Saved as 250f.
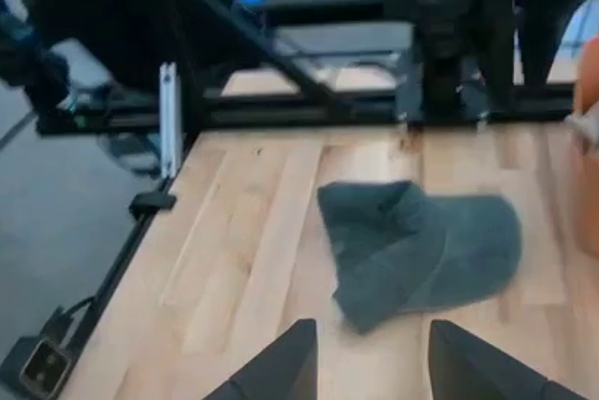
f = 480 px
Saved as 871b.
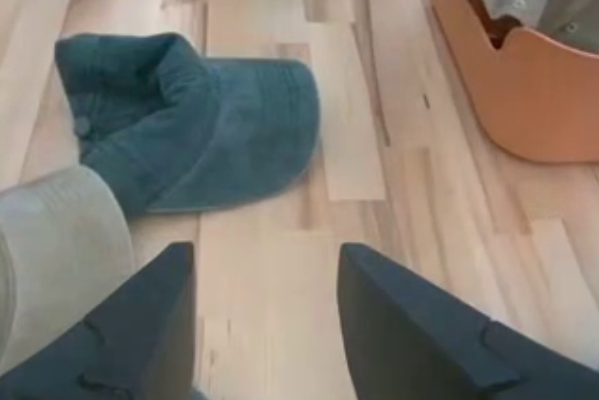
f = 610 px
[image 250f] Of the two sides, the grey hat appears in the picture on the right.
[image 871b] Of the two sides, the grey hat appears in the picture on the left.
